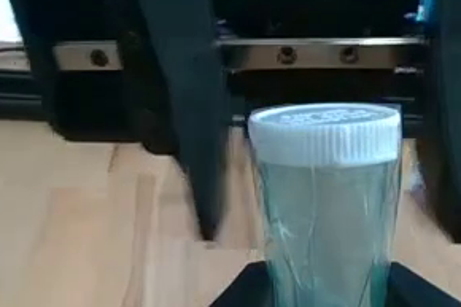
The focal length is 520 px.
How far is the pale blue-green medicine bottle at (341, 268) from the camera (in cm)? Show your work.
True size ≈ 2.3 cm
Edges: (269, 272), (388, 266)
Size in pixels = sqrt((388 - 269)^2 + (272 - 266)^2) = 119 px
Depth = focal length * true size / size in pixels = 520 * 2.3 / 119 = 10.1 cm
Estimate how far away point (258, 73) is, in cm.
16.3
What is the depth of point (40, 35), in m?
0.160
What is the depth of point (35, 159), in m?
0.476
